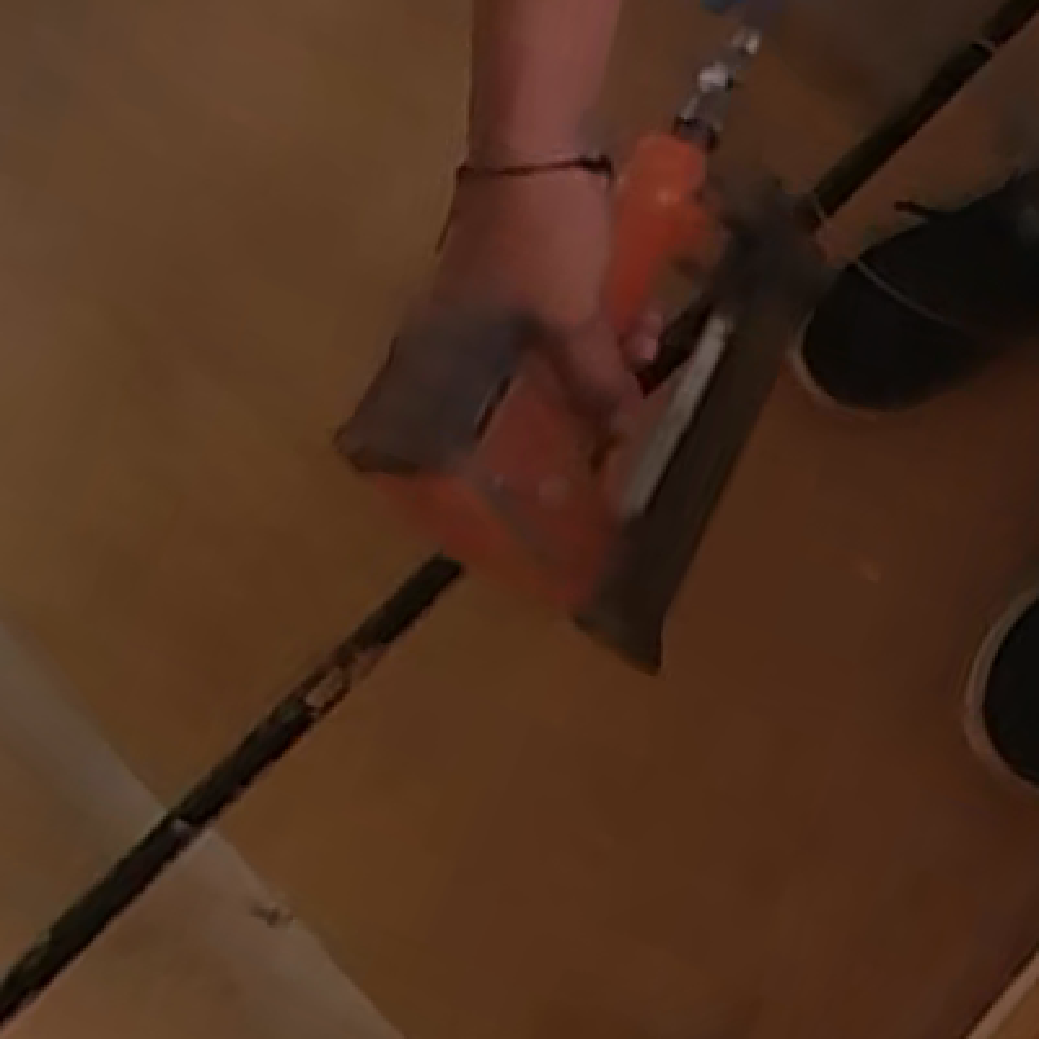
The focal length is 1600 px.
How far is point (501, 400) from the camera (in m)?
0.608
